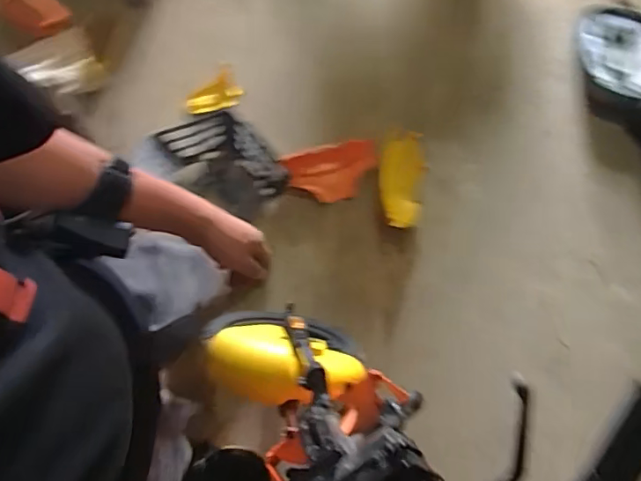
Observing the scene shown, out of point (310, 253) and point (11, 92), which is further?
point (310, 253)

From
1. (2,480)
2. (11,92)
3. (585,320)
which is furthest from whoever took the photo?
(585,320)

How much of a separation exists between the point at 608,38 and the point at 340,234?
115.0 centimetres

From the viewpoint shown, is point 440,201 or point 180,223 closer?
point 180,223

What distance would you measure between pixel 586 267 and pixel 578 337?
0.221 metres

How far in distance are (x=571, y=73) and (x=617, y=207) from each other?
480 millimetres

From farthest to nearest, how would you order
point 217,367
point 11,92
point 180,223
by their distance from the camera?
point 217,367 > point 180,223 > point 11,92

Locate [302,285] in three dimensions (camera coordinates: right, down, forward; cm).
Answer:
(-5.2, 13.0, 146.6)

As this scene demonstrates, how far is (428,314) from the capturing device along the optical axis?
4.776ft

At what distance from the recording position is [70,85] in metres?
1.008

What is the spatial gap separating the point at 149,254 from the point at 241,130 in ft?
2.892

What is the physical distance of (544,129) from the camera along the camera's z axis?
166.2cm

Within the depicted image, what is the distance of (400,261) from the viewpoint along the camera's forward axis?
4.920 feet

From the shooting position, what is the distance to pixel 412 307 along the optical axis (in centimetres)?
146.1

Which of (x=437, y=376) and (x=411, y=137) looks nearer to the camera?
(x=437, y=376)

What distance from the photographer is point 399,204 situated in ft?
5.025

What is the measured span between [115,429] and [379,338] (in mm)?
1057

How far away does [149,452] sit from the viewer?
564 millimetres

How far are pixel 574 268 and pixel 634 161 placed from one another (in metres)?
0.428

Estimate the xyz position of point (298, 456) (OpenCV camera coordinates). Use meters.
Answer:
(-0.043, 0.411, 0.969)

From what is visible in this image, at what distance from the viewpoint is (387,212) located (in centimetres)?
148.5

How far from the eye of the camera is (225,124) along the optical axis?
1.508m

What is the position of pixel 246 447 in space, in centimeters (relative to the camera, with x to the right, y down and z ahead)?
(-18.1, 50.4, 123.8)
